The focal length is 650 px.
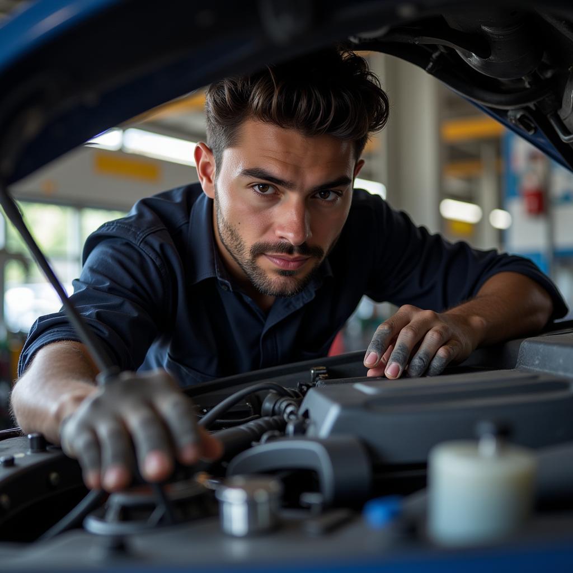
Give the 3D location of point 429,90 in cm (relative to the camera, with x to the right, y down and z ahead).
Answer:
(112, -154, 509)

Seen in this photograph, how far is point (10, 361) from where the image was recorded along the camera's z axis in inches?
149

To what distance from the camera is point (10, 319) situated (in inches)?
246

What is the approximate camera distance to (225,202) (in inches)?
55.0

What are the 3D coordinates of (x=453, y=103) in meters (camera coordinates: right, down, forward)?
(2.71, -2.97, 10.49)

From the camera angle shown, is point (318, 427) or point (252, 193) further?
point (252, 193)

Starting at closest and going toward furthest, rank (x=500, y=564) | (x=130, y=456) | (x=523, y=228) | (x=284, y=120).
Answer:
(x=500, y=564)
(x=130, y=456)
(x=284, y=120)
(x=523, y=228)

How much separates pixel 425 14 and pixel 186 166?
8.20 metres

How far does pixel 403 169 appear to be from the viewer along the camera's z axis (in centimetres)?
520

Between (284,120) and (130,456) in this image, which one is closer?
(130,456)

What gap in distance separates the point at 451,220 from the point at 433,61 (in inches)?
541

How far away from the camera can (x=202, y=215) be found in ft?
5.11

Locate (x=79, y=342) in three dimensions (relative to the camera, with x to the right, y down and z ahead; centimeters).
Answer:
(-34, 9, 106)

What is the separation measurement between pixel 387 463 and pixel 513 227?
230 inches

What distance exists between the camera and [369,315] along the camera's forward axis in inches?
316

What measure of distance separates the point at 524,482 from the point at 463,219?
15.4 metres

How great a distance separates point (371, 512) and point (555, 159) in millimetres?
1222

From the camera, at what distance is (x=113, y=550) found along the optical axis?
0.45 m

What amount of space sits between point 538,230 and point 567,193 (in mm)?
418

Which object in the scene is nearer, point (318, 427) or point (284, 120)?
point (318, 427)

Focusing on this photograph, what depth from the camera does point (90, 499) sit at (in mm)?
632

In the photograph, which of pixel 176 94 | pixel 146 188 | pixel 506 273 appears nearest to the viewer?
pixel 176 94

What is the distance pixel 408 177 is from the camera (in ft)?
17.0
